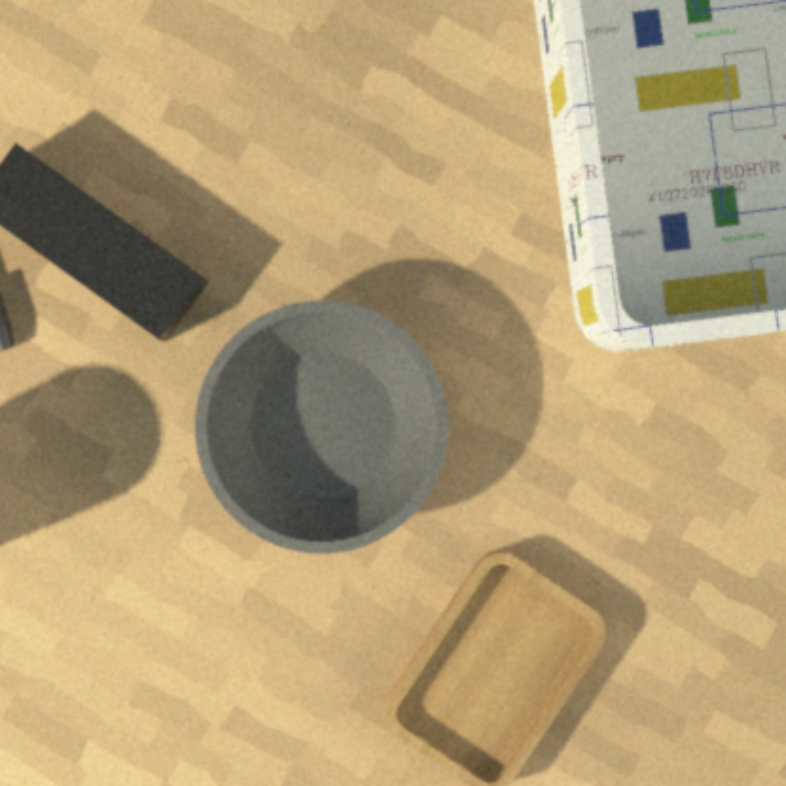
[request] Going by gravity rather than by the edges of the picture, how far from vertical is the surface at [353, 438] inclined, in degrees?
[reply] 90
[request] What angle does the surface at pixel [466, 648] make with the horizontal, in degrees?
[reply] 0
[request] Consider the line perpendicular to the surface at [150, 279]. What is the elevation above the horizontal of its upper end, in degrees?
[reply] 90
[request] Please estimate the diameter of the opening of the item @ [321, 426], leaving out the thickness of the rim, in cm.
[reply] 9
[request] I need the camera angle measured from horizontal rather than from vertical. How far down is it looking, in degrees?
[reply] 89
